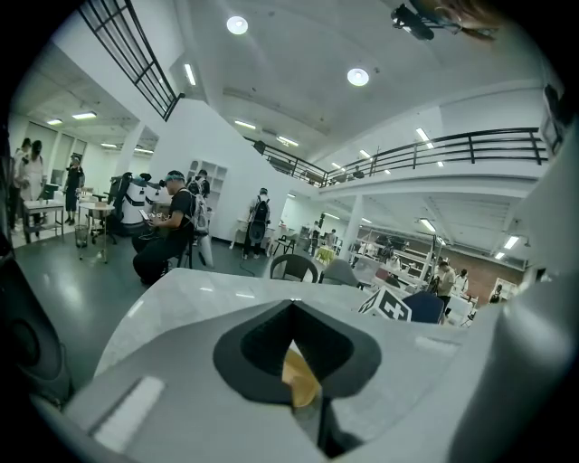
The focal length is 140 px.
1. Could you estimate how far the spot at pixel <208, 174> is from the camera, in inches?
109.8 in.
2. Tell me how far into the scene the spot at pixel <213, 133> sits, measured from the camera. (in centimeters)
That's 268.8 cm.
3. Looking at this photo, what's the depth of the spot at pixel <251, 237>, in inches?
It's 103.0 in away.
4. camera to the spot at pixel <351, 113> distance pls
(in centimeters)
It's roughly 371.1 cm from the lens.
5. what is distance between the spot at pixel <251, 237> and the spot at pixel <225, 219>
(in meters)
I get 1.056 m.
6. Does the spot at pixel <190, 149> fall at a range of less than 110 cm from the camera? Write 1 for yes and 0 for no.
0
